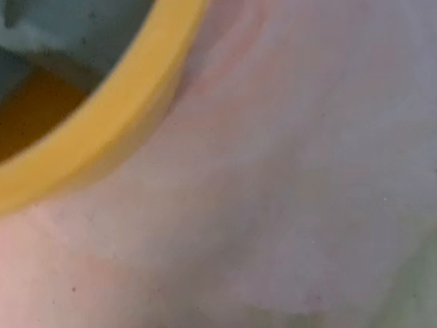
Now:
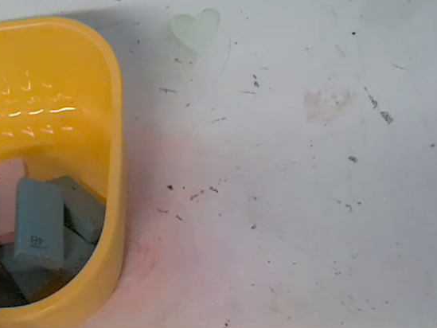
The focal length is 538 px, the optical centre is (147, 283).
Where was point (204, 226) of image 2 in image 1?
out of view
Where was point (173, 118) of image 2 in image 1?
out of view
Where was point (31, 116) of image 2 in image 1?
out of view
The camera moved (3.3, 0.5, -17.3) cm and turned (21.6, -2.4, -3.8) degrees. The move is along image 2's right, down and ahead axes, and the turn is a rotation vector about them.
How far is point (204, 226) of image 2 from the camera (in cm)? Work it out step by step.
In image 1: out of view, so can't triangulate
Depth by eye ≈ 32.0 cm
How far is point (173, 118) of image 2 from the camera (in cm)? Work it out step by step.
In image 1: out of view, so can't triangulate
Depth by eye ≈ 34.6 cm
